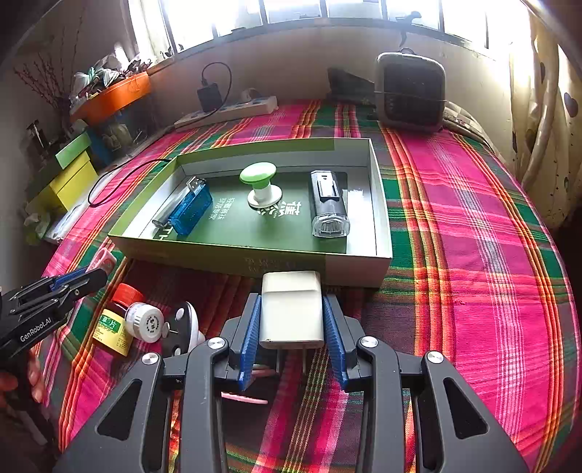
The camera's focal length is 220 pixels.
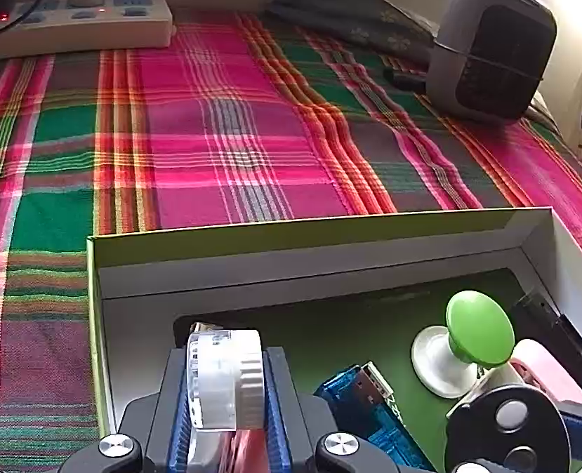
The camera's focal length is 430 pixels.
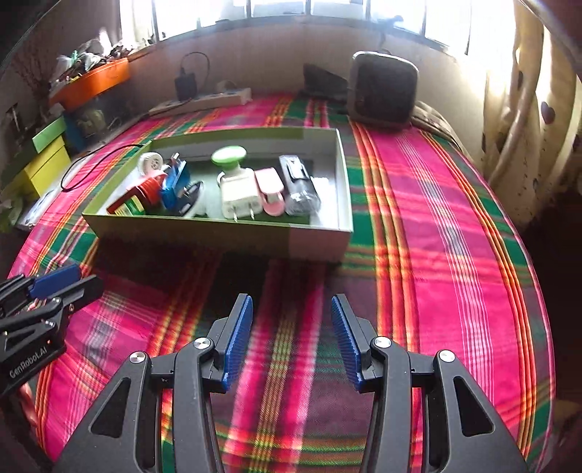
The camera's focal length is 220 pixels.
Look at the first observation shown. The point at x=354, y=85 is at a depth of 38.6 centimetres.
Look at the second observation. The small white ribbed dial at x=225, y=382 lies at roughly 10.0 centimetres from the camera.
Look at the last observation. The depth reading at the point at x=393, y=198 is 20.3 centimetres.
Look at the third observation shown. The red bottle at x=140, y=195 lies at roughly 16.8 centimetres from the camera.
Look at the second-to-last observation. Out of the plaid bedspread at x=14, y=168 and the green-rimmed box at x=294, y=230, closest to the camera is the green-rimmed box.
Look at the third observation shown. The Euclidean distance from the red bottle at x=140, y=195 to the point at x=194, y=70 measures 50.2 centimetres.
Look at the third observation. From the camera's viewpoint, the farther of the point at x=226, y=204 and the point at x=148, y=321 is the point at x=226, y=204.
